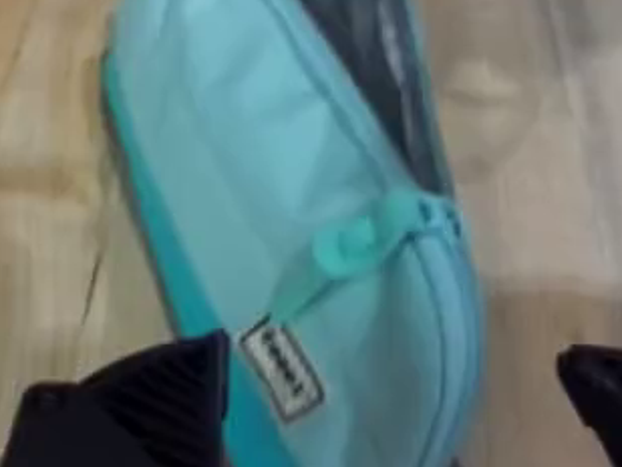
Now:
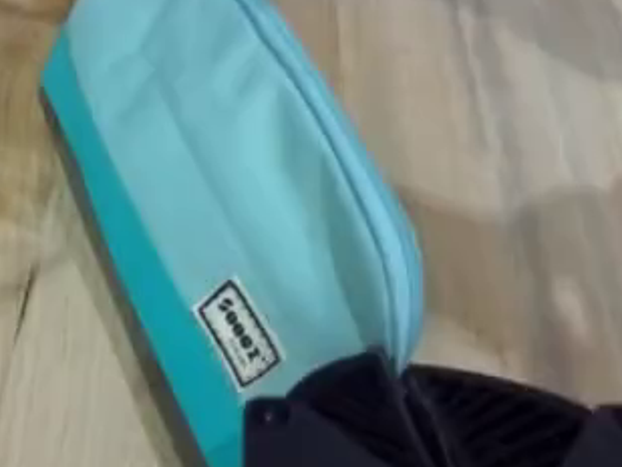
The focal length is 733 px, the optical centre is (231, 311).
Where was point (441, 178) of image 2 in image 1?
[520, 146]
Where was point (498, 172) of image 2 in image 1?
[580, 138]
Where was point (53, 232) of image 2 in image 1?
[117, 211]
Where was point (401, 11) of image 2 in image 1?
out of view
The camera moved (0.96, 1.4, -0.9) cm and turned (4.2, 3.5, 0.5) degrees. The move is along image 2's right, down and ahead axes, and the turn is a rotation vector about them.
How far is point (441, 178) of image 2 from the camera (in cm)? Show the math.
Same point in image 1: (520, 146)
Lens distortion: small
With the camera's turn undone = (520, 146) rotated by (-4.2, -3.5, -0.5) degrees = (465, 202)
Parallax in x = 465 - 441 = 24 px
Pixels from centre = 465 - 231 = 234 px
Depth = (focal length · move right - pixels from centre · move ahead) / parallax = (733 · 0.96 - 234 · (-0.9)) / 24 = (703.68 - (-210.6)) / 24 = 914.28 / 24 = 38.1 cm
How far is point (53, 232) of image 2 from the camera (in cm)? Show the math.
Same point in image 1: (117, 211)
Lens distortion: small
With the camera's turn undone = (117, 211) rotated by (-4.2, -3.5, -0.5) degrees = (71, 266)
Parallax in y = 266 - 232 = 34 px
Pixels from centre = 266 - 311 = -45 px
Depth = (focal length · move down - pixels from centre · move ahead) / parallax = (733 · 1.4 - (-45) · (-0.9)) / 34 = (1026.2 - 40.5) / 34 = 985.7 / 34 = 29.0 cm
